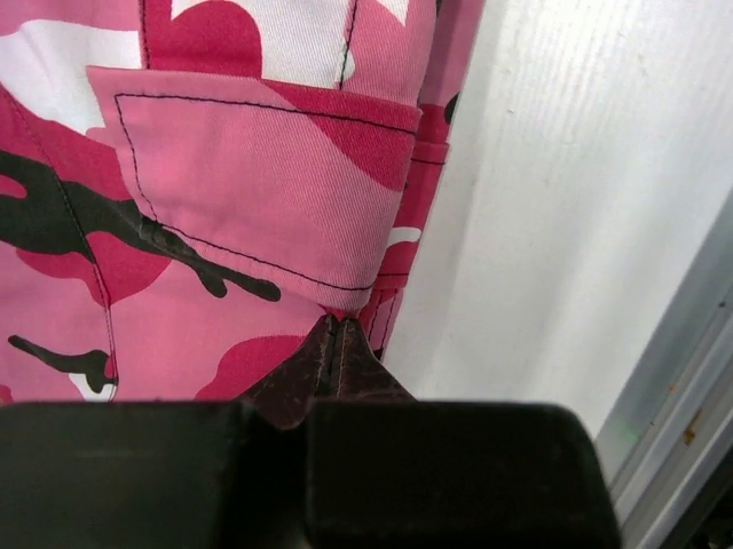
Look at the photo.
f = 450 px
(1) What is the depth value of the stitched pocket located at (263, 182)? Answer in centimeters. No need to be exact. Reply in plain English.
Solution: From the lens, the stitched pocket located at (263, 182) is about 15 centimeters away.
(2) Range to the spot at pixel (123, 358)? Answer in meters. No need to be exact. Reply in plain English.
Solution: Along the camera's viewing axis, the spot at pixel (123, 358) is 0.22 meters out.
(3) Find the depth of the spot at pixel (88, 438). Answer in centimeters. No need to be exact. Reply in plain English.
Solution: The spot at pixel (88, 438) lies at roughly 3 centimeters from the camera.
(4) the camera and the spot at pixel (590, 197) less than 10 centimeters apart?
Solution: No
